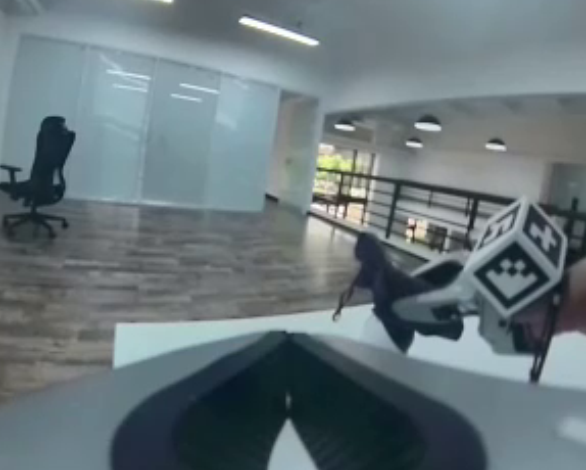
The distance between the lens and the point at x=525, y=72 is 92.7 in.
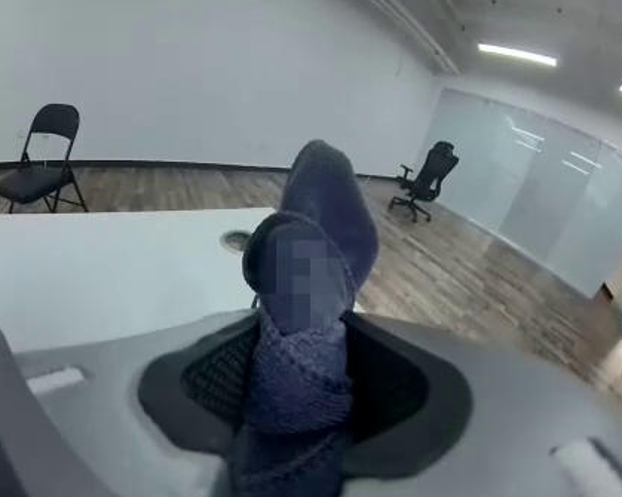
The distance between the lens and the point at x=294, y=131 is 101.5 in.
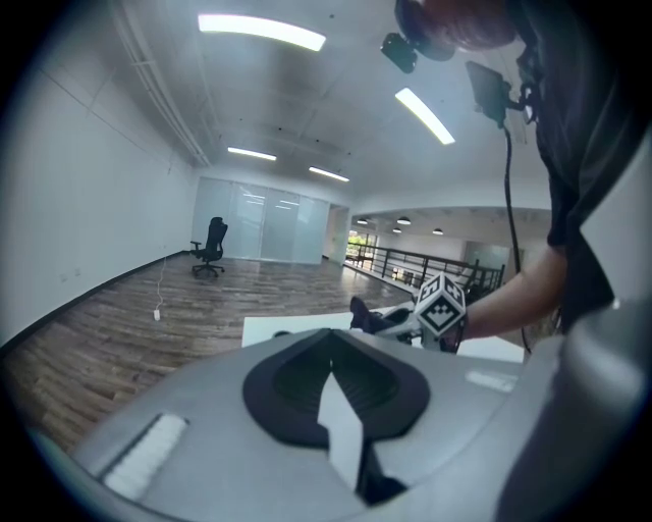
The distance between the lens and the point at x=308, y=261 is 192.2 in.
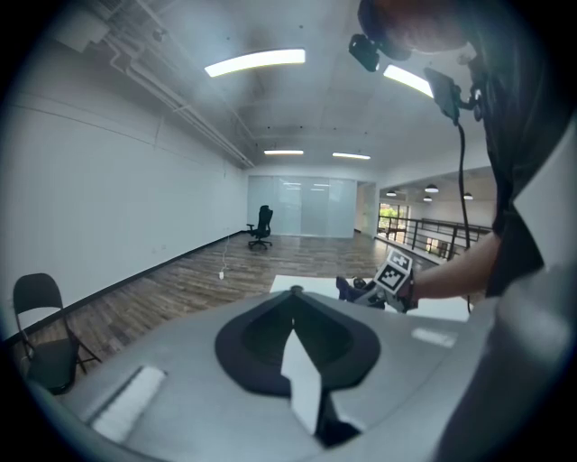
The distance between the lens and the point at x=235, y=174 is 162.4 in.
